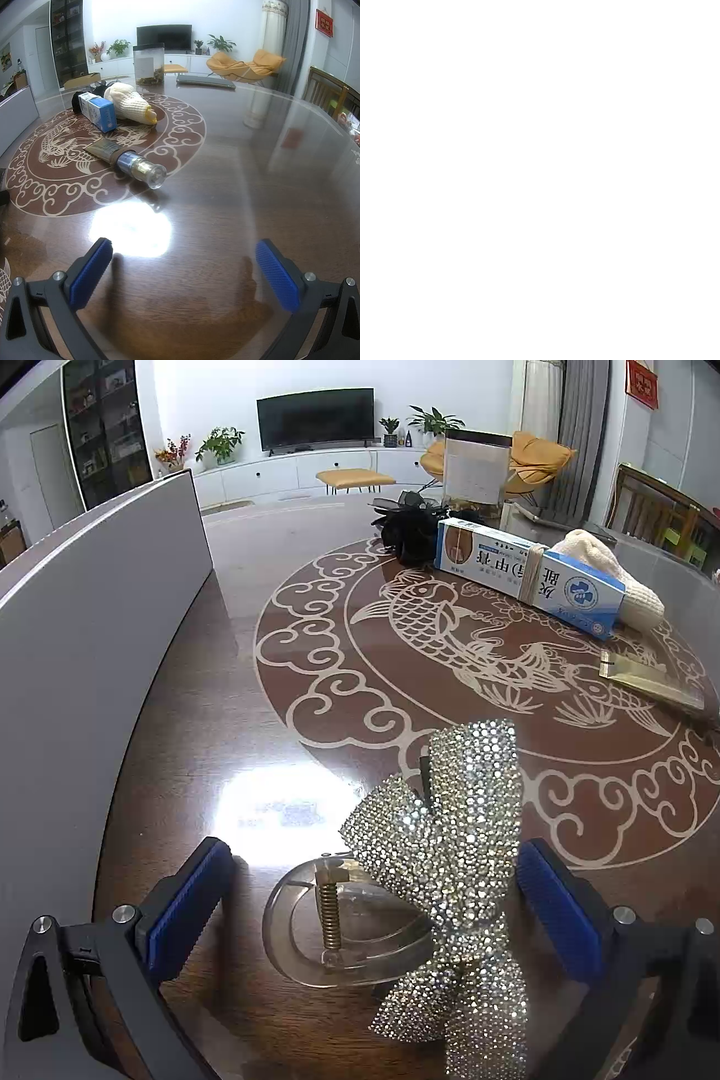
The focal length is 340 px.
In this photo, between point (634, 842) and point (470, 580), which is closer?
point (634, 842)

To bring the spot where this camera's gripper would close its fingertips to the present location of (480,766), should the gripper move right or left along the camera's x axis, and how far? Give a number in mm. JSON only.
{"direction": "right", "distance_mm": 32}

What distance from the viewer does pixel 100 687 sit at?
12.5cm

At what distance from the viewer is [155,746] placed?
148 mm

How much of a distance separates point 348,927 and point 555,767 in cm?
10.8

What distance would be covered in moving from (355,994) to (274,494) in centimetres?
296.8

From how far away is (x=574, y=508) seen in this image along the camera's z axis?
5.842 ft

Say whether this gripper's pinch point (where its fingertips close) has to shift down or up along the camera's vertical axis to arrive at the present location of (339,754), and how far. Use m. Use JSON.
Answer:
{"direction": "up", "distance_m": 0.030}

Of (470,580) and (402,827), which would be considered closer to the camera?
(402,827)

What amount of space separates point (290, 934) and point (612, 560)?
11.61 inches

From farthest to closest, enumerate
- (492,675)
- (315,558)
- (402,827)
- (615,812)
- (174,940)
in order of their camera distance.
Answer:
(315,558) → (492,675) → (615,812) → (402,827) → (174,940)

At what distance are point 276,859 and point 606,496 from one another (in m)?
2.76

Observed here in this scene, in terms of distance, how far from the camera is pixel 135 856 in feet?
0.36

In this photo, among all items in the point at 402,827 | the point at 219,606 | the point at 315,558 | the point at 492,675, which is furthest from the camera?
the point at 315,558

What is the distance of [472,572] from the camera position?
0.754ft

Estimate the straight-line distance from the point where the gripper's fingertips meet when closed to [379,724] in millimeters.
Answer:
48

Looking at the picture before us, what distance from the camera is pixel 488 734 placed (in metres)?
0.10

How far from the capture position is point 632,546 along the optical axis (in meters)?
0.40

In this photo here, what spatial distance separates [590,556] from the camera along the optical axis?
0.600ft

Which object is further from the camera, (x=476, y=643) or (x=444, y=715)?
(x=476, y=643)

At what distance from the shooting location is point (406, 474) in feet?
7.12

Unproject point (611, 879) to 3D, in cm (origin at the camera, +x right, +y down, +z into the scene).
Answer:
(10.0, 6.1, 9.7)

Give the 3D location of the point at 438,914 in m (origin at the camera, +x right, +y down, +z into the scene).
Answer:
(0.020, 0.051, 0.077)

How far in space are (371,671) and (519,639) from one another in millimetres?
97

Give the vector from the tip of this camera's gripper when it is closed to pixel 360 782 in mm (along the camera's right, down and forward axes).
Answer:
(-4, -20, 5)

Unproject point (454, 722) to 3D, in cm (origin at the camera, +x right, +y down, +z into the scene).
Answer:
(4.3, 0.0, 15.0)

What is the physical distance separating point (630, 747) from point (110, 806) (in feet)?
0.86
